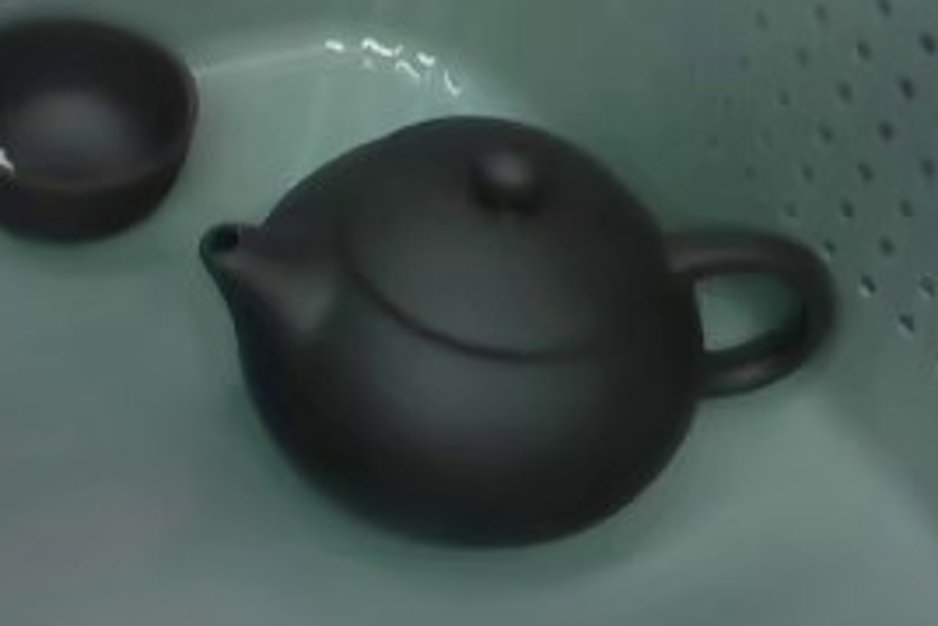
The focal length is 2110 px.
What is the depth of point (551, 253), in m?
0.355
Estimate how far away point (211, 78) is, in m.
0.434
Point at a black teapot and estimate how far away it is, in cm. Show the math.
Position in the image: (474, 354)
Opposite edges: (421, 128), (632, 499)
Span in pixels = sqrt((632 - 421)^2 + (499 - 128)^2) = 427 px
Actual span: about 7.4 cm
Distance from the camera = focal length * actual span / span in pixels = 2110 * 7.4 / 427 = 36.6 cm
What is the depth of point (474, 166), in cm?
36.0
